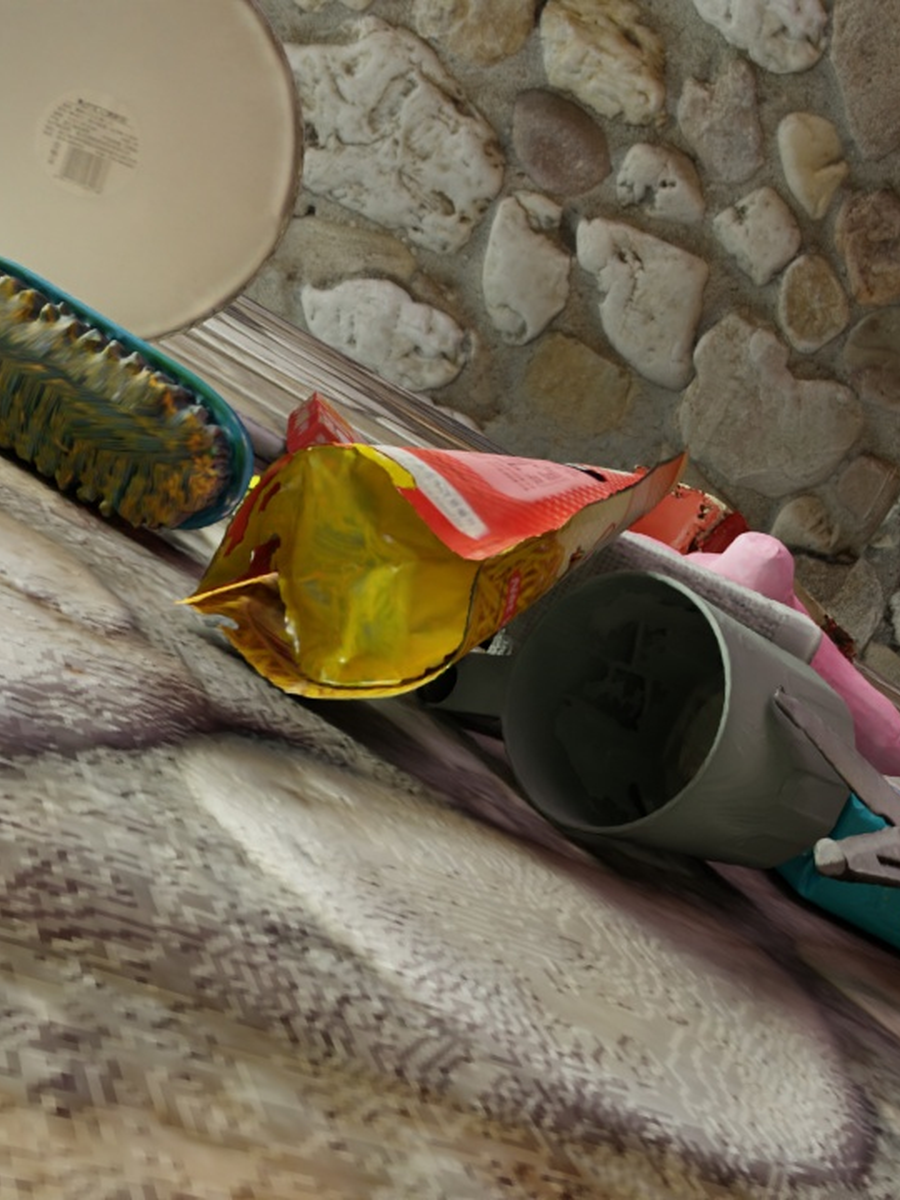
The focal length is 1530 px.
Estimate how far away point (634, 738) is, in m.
0.483
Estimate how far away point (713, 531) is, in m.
0.839
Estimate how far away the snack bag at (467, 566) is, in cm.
51.8
